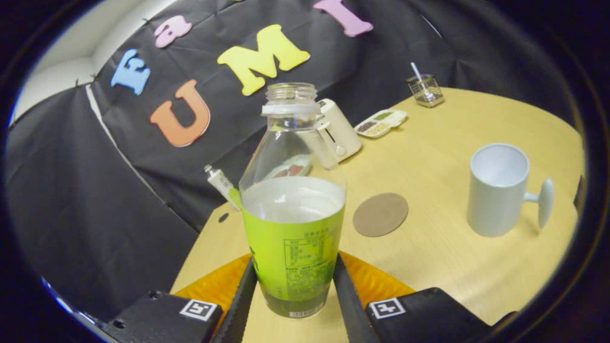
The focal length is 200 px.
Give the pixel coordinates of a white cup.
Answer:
[499,190]

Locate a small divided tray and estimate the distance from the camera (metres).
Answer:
(383, 122), 0.593 metres

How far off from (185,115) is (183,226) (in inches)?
25.21

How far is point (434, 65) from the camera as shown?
25.68 inches

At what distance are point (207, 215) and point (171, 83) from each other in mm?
813

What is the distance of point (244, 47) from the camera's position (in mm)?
668

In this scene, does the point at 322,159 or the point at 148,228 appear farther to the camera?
the point at 148,228

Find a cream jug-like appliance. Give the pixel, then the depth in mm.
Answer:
[338, 131], 500 mm

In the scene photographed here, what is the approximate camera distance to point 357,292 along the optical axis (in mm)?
83

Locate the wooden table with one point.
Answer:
[450, 277]

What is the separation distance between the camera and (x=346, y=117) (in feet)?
2.610

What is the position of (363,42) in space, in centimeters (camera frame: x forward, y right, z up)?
(64.6, 26.3, 64.9)

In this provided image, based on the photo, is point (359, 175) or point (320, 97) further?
point (320, 97)

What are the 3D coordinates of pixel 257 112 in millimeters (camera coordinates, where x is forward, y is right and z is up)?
(789, -201, 290)

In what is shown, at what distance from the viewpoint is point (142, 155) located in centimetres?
75.5

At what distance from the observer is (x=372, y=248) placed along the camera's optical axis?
24.9 cm

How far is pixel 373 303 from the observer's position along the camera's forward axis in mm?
65

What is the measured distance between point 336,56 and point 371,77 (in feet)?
0.601

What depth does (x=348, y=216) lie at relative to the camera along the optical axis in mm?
345

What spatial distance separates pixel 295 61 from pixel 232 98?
1.087 ft

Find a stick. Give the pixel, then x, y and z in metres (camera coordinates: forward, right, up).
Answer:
(416,72), at (0.504, 0.386, 0.394)

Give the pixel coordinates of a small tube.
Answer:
(221,183)

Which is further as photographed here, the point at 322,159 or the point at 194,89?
the point at 194,89
